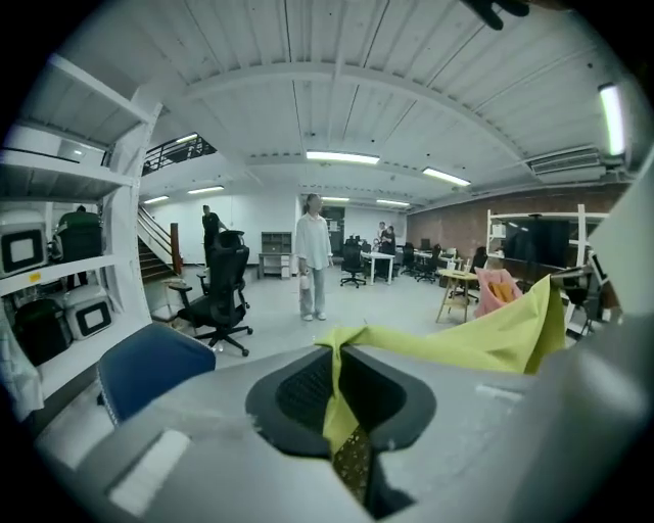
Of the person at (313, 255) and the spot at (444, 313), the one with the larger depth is the spot at (444, 313).
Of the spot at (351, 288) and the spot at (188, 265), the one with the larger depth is the spot at (188, 265).
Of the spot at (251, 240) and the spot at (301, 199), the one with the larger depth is the spot at (301, 199).
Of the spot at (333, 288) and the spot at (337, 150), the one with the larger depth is the spot at (333, 288).
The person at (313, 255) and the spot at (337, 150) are 7.1 ft apart.
